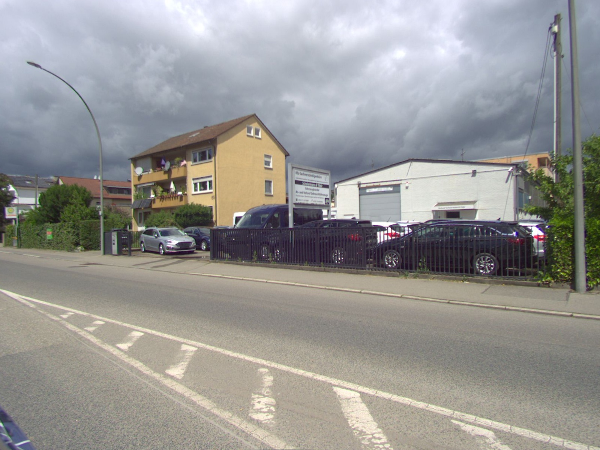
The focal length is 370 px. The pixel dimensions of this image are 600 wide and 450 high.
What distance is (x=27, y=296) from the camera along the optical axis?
27.3ft

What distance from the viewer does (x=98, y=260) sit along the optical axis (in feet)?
63.3

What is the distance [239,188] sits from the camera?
35436 millimetres

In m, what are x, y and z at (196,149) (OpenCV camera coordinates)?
(-9.85, -6.99, 35.19)

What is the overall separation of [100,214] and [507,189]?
2726 centimetres

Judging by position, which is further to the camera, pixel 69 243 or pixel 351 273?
pixel 69 243

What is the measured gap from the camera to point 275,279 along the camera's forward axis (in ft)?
35.9

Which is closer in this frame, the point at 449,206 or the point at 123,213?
the point at 449,206

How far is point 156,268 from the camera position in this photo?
1511 centimetres

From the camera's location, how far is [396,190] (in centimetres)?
3257

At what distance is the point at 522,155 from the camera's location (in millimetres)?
49734

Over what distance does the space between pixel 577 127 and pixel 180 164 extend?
36.2 meters

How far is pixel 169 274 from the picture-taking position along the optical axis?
1312 centimetres

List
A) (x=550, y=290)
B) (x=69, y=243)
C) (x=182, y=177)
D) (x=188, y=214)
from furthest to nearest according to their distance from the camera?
(x=182, y=177) → (x=188, y=214) → (x=69, y=243) → (x=550, y=290)

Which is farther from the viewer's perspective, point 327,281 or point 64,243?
point 64,243

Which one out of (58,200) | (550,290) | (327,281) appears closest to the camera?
(550,290)

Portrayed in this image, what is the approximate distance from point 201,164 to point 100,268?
67.3 feet

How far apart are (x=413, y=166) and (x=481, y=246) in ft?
76.3

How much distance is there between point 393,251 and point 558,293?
158 inches

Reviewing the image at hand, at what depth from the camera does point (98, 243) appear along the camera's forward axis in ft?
82.8

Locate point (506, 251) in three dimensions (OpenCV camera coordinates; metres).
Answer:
(5.16, 0.65, 9.50)

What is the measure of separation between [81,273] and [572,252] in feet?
48.9

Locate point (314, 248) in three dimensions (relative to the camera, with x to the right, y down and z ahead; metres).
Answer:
(0.48, 0.75, 12.56)
